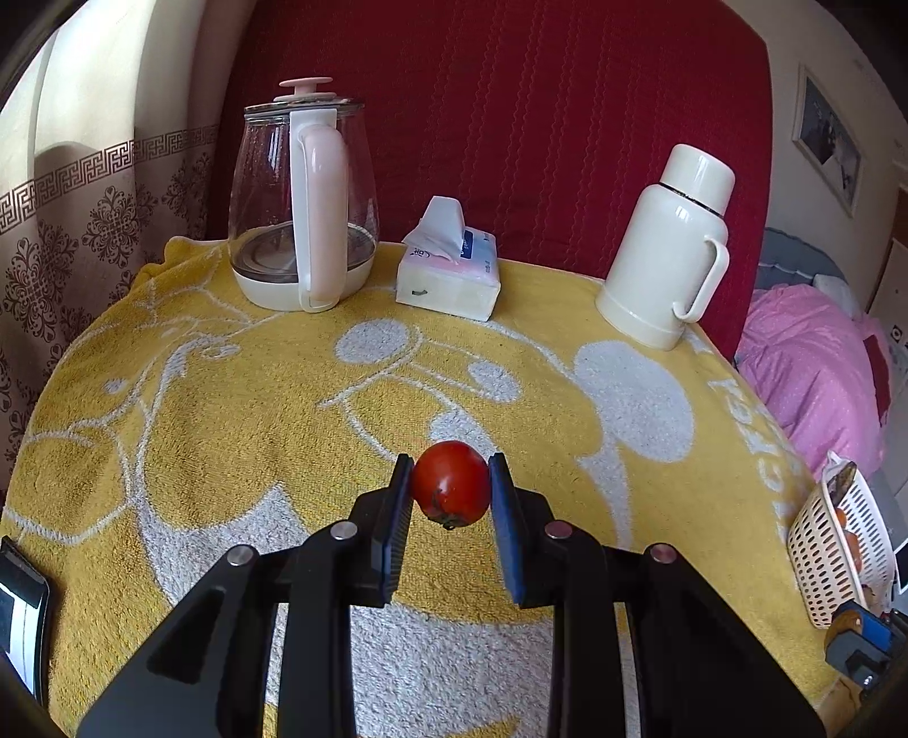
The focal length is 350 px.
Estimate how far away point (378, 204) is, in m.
0.761
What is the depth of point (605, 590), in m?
0.056
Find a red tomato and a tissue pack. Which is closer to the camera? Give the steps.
Red tomato: pixel (449, 480), depth ≈ 10.6 cm
Tissue pack: pixel (465, 288), depth ≈ 30.9 cm
Compare the depths: 10.6 < 30.9
Closer to the camera: red tomato
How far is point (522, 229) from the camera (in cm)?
80.8
